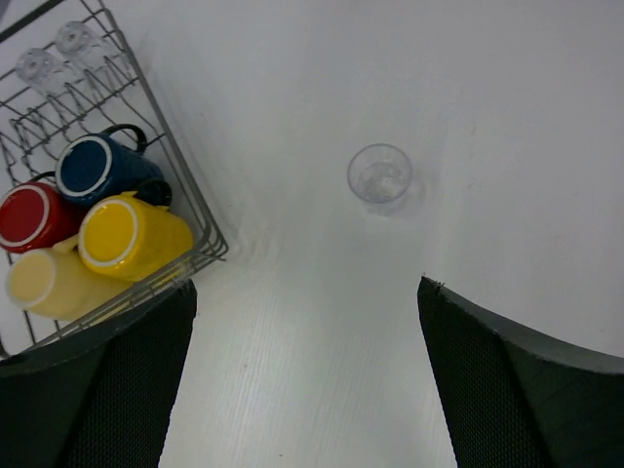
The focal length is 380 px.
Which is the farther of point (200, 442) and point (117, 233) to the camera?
point (200, 442)

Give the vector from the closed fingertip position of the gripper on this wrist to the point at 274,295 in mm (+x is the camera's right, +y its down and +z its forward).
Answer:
(-39, 50, 289)

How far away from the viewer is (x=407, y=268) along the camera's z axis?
0.413m

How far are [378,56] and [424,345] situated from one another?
358 millimetres

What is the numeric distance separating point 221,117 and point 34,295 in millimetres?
303

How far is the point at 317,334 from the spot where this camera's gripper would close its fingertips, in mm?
282

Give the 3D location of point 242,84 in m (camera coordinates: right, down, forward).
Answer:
(-0.093, -0.206, 0.521)

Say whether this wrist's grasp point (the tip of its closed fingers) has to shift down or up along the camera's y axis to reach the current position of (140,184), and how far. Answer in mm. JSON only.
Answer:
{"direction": "up", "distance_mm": 76}

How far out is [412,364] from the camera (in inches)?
15.30

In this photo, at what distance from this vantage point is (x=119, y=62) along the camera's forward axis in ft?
1.819

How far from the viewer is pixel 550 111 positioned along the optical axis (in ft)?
1.385

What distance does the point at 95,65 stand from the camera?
0.504 metres

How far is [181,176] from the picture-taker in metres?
0.498

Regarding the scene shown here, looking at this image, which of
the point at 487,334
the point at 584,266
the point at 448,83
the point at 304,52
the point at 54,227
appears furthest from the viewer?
the point at 304,52

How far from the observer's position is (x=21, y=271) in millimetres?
367

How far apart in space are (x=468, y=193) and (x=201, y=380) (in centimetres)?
36.6

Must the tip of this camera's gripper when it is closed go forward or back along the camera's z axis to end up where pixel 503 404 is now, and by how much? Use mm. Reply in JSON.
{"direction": "back", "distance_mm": 65}

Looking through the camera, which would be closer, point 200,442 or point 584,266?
point 584,266

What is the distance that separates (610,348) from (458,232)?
0.174 meters

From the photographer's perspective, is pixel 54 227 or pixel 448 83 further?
pixel 448 83

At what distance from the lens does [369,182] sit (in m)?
0.446

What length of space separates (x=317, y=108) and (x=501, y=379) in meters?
0.447

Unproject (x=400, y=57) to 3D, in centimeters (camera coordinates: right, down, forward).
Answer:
(11.4, -22.5, 48.0)

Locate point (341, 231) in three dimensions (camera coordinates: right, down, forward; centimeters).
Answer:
(3.6, -0.4, 43.9)

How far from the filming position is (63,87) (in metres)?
0.510

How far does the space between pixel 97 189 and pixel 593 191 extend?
0.518 m

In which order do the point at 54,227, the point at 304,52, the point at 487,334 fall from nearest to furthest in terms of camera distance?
the point at 487,334
the point at 54,227
the point at 304,52
